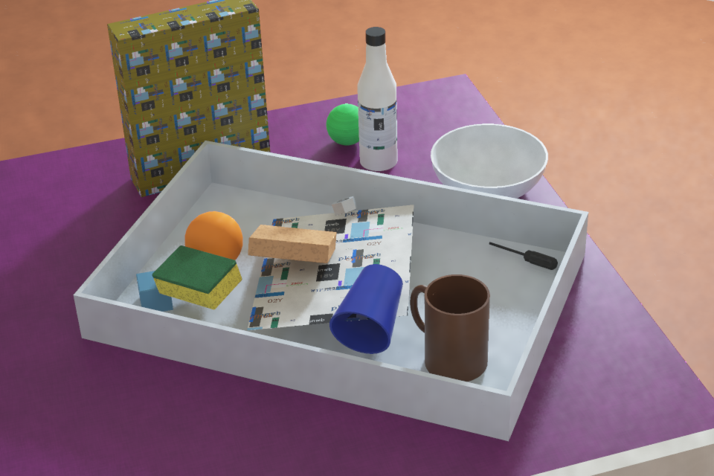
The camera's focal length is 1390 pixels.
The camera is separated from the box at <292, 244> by 1.9m.
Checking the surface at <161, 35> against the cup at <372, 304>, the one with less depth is the cup at <372, 304>.
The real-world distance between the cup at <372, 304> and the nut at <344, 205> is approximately 0.3m.
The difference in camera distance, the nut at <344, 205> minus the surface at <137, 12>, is -2.2m.
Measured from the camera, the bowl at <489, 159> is 2.2m away.
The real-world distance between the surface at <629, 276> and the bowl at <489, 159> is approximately 1.1m.
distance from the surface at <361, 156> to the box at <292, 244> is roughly 0.4m
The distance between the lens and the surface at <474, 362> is 1.8m.
